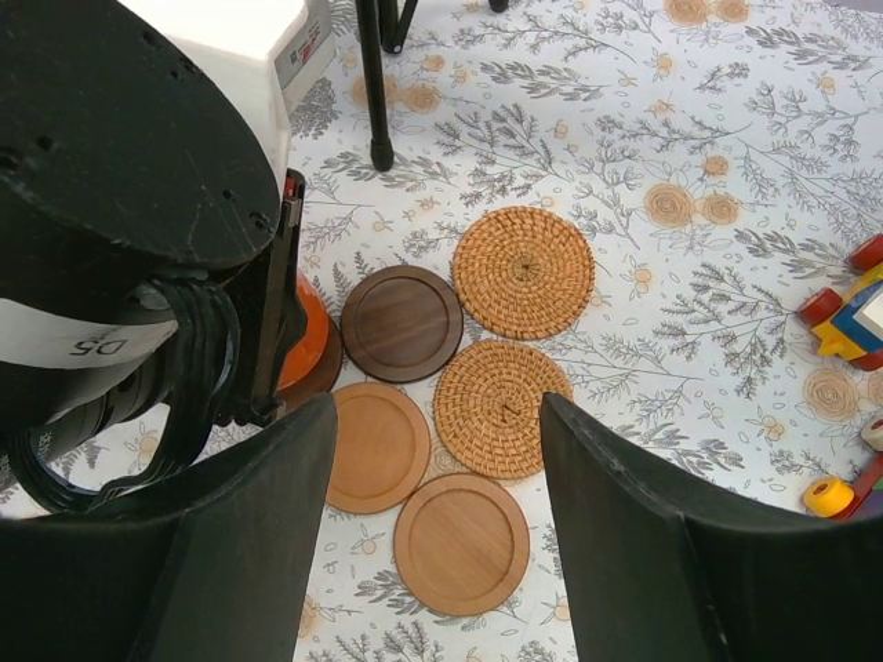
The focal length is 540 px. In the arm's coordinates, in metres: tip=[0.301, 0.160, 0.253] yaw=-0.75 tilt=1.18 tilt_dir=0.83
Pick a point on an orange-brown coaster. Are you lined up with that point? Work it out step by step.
Orange-brown coaster: pixel (461, 527)
Where the gripper would land if lowered vertically: (449, 468)
Error right in the picture ≈ 0.007 m
Error up in the picture ≈ -0.038 m
Picture right, in the arm's axes = (cos(yaw), sin(yaw)) = (cos(-0.75), sin(-0.75)) = (0.732, -0.682)
Picture up, in the arm's axes = (-sin(yaw), cos(yaw)) = (0.682, 0.732)
Move = error right × picture right + error up × picture up = 0.007 × (0.732, -0.682) + (-0.038) × (0.682, 0.732) = (-0.021, -0.033) m
New position = tip + move = (0.301, 0.160) + (-0.021, -0.033) = (0.280, 0.127) m
Distance to move = √((-0.021)² + (-0.033)²) = 0.039 m
Lined up (within 0.02 m)? 0.039 ≥ 0.02, so no
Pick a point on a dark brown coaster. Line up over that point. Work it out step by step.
Dark brown coaster: pixel (403, 313)
Where the gripper would land if lowered vertically: (449, 468)
Error right in the picture ≈ -0.034 m
Error up in the picture ≈ 0.110 m
Picture right, in the arm's axes = (cos(yaw), sin(yaw)) = (cos(-0.75), sin(-0.75)) = (0.732, -0.682)
Picture up, in the arm's axes = (-sin(yaw), cos(yaw)) = (0.682, 0.732)
Move = error right × picture right + error up × picture up = -0.034 × (0.732, -0.682) + 0.110 × (0.682, 0.732) = (0.050, 0.104) m
New position = tip + move = (0.301, 0.160) + (0.050, 0.104) = (0.351, 0.264) m
Distance to move = √(0.050² + 0.104²) = 0.115 m
Already lined up (within 0.02 m)? 0.115 ≥ 0.02, so no
